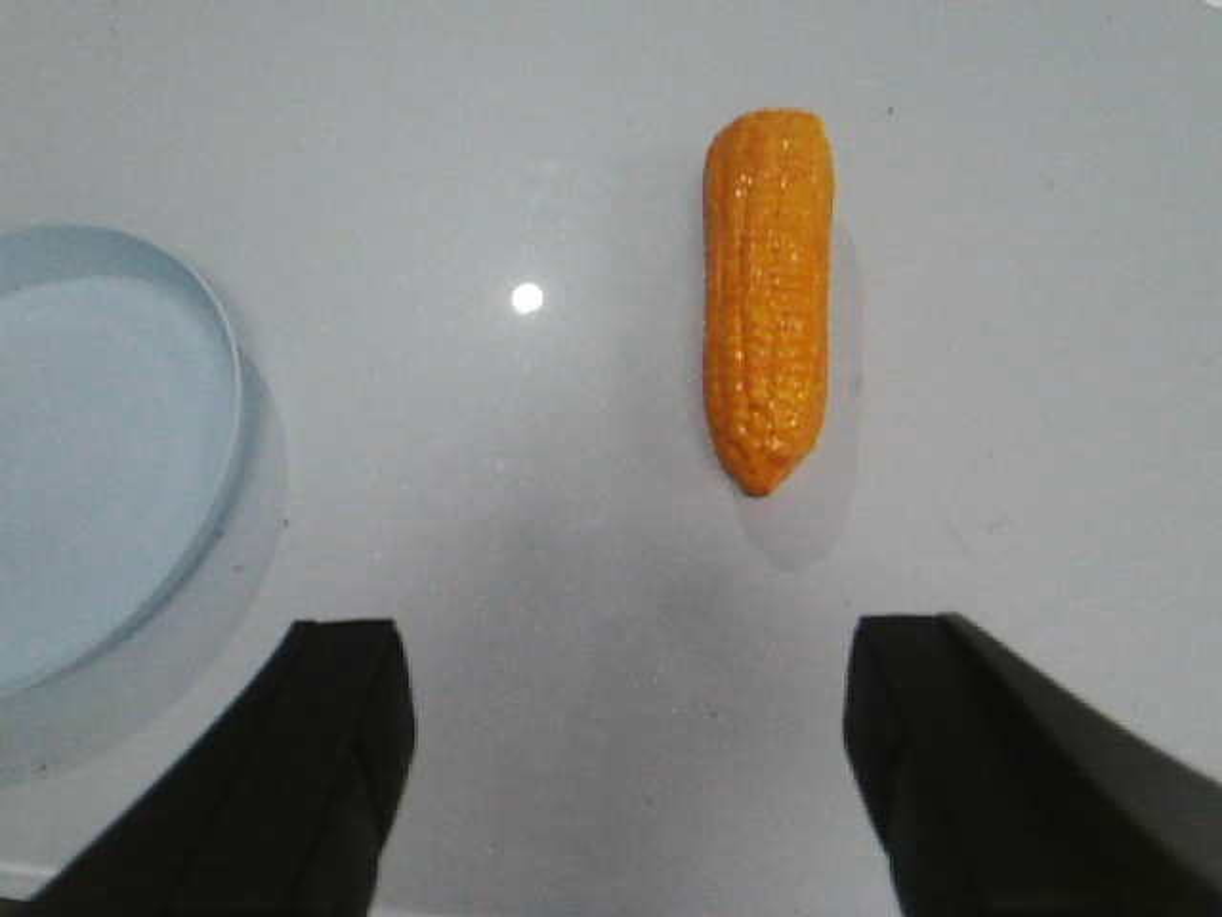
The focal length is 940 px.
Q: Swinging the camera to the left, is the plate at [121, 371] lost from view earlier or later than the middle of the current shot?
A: later
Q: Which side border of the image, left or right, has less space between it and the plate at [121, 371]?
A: left
